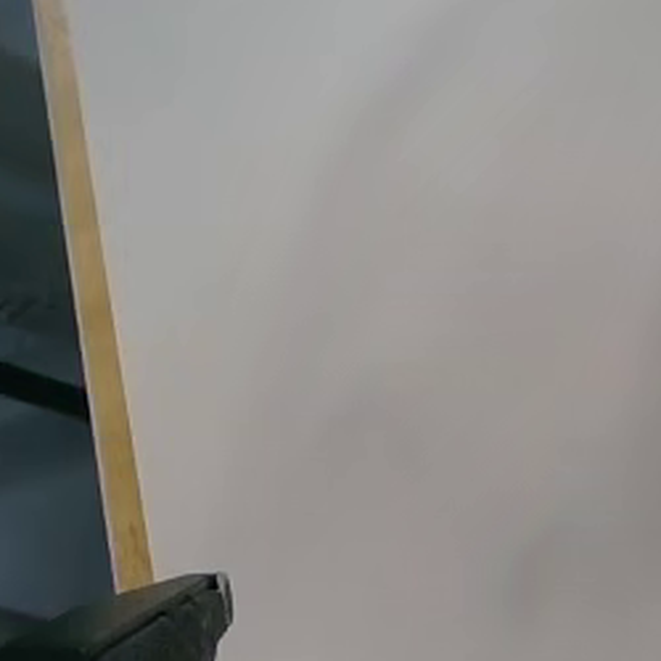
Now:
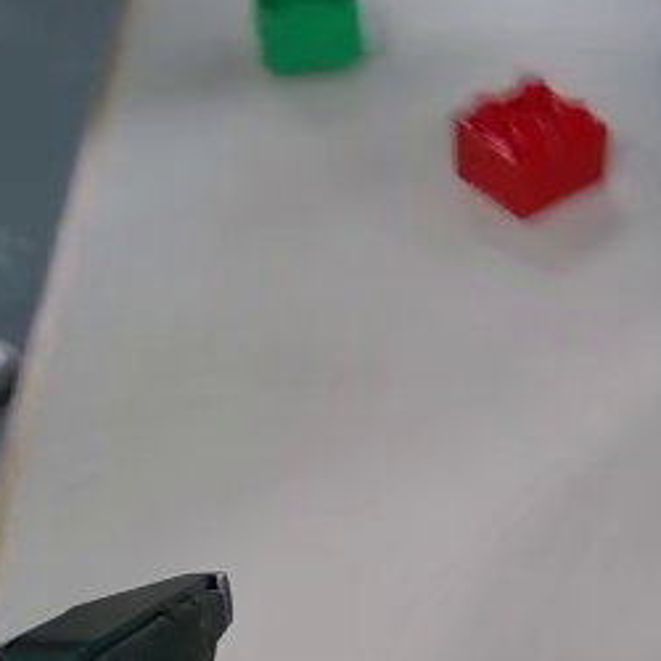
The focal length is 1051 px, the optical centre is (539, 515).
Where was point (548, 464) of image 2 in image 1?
out of view
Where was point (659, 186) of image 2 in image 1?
out of view
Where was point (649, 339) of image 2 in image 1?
out of view
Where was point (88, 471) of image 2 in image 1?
out of view
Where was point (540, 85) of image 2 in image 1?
out of view
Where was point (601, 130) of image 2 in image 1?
out of view
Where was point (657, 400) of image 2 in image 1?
out of view
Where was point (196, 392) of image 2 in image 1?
out of view
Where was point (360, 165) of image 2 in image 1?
out of view
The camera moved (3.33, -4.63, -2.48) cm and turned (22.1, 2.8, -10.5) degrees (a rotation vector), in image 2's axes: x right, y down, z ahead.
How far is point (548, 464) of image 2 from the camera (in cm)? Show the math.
In image 1: out of view, so can't triangulate
Estimated depth ≈ 24.0 cm
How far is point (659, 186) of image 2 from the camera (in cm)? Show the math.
In image 1: out of view, so can't triangulate
Estimated depth ≈ 30.7 cm
